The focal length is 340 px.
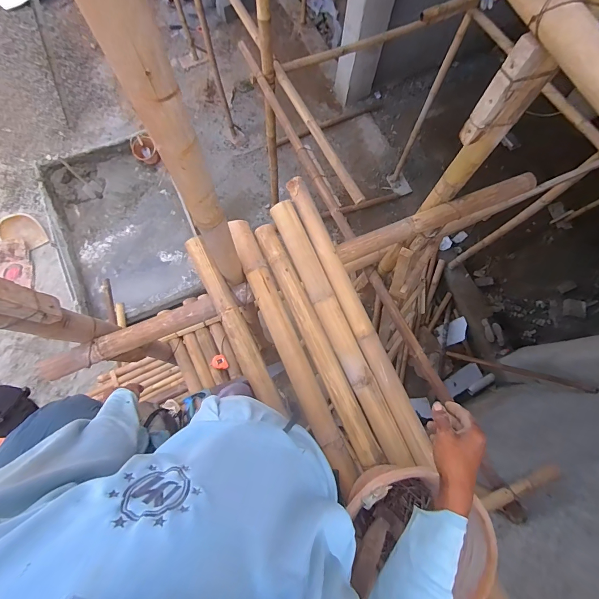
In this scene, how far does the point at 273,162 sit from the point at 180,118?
242.5cm

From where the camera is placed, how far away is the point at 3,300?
60.7 centimetres

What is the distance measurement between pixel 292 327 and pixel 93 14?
2.265 ft

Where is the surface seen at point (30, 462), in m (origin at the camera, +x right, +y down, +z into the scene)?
(-0.257, 0.156, 0.325)

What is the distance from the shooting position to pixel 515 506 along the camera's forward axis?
1473 mm

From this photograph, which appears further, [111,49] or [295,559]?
[111,49]

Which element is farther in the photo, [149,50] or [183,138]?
[183,138]

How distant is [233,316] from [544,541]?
1.486 meters

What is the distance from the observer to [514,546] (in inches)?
52.86

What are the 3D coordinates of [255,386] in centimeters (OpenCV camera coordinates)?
(-10.8, 21.5, 84.4)

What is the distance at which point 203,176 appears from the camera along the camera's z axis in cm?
52.5

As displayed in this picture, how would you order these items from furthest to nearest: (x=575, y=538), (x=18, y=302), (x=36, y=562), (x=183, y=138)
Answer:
(x=575, y=538) > (x=18, y=302) > (x=183, y=138) > (x=36, y=562)

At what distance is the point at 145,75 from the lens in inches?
13.18

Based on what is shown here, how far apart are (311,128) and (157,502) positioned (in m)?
1.988

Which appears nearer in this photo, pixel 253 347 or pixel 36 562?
pixel 36 562

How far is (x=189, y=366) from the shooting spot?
155.5 centimetres

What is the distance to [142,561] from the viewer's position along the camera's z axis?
202 mm

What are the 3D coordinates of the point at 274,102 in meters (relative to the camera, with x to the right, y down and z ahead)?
(-0.145, -1.165, 2.015)

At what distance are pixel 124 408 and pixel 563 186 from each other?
2.805m

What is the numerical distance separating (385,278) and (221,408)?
4.198ft

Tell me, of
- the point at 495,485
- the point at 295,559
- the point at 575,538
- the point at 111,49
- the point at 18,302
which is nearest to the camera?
the point at 295,559

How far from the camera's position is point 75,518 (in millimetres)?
213

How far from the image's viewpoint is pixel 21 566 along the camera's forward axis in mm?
183
